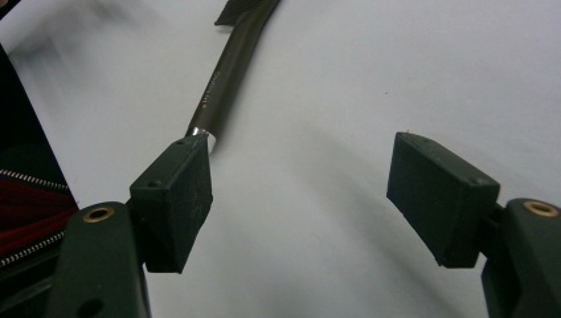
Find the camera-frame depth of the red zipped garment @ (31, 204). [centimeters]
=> about 22.6 cm
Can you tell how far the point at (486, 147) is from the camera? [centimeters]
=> about 13.1 cm
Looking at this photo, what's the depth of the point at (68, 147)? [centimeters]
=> about 24.0 cm
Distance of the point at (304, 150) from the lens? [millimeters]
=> about 163 mm
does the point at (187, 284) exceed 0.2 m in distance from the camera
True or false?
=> false
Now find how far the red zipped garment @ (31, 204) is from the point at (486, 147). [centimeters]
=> about 30.9 cm
